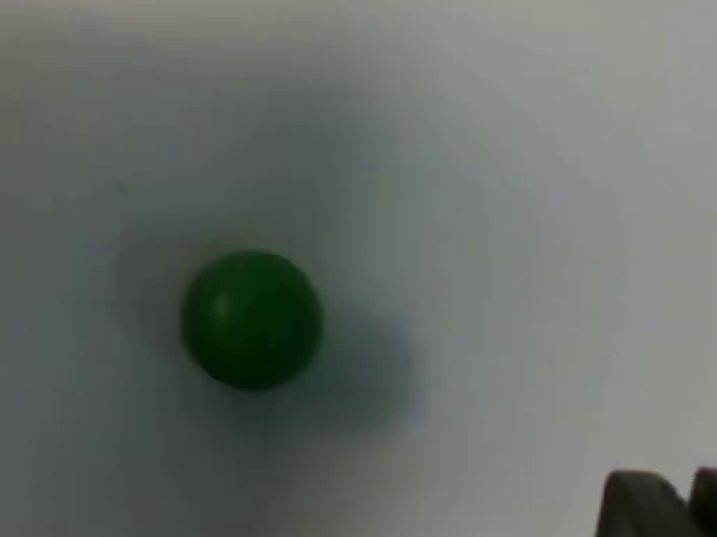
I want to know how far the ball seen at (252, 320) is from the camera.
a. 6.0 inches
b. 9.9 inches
b
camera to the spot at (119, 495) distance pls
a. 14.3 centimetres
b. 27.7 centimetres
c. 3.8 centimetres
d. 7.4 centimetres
b
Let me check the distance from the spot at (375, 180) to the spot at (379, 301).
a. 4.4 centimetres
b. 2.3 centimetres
a
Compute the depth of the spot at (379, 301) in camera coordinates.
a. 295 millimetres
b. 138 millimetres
a
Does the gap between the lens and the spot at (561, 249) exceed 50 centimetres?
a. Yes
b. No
b
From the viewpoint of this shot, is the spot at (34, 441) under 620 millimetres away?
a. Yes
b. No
a
